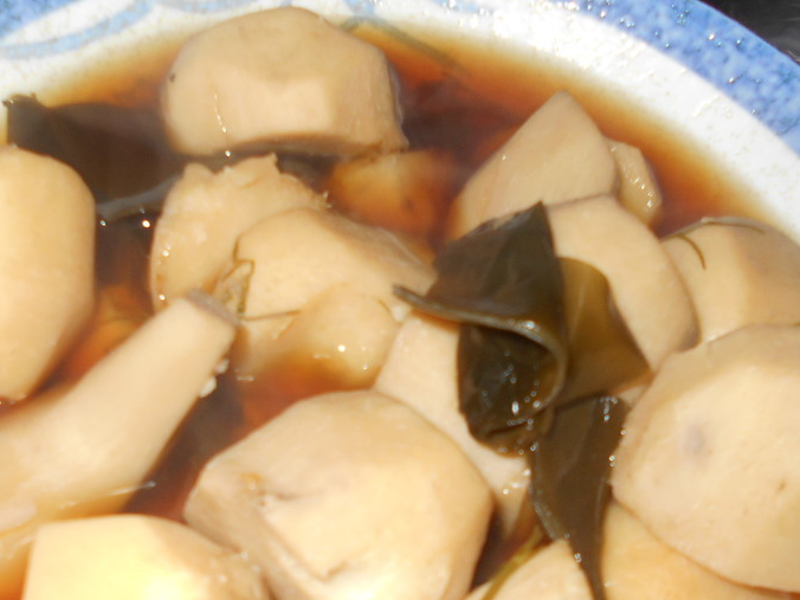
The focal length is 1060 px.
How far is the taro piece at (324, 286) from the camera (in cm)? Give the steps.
Opposite edges: (220, 284), (429, 284)
Real span ≈ 4.4 cm
Span in the image = 429 - 220 = 209 px
Depth = focal length * real span / span in the image = 1060 * 4.4 / 209 = 22.3 cm
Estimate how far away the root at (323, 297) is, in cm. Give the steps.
Opposite edges: (217, 288), (427, 288)
Real span ≈ 4.4 cm
Span in the image = 427 - 217 = 210 px
Depth = focal length * real span / span in the image = 1060 * 4.4 / 210 = 22.2 cm
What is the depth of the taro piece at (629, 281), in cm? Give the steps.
Opposite edges: (569, 201), (688, 348)
Real span ≈ 4.0 cm
Span in the image = sqrt((688 - 569)^2 + (348 - 201)^2) = 189 px
Depth = focal length * real span / span in the image = 1060 * 4.0 / 189 = 22.4 cm
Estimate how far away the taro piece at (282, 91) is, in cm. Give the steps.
Opposite edges: (160, 95), (397, 94)
Real span ≈ 5.1 cm
Span in the image = sqrt((397 - 160)^2 + (95 - 94)^2) = 237 px
Depth = focal length * real span / span in the image = 1060 * 5.1 / 237 = 22.8 cm
